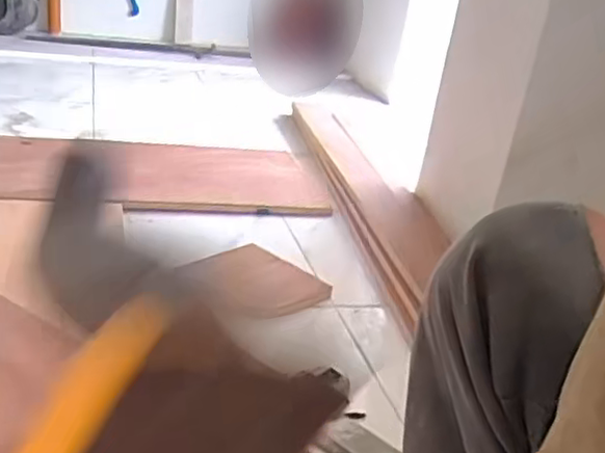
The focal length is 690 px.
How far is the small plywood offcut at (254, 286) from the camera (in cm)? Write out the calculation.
Edges: (176, 267), (331, 291)
Actual size ≈ 26.8 cm
Apparent size = √((331 - 176)² + (291 - 267)²) = 157 px
Depth = focal length × actual size / apparent size = 690 × 26.8 / 157 = 117.8 cm
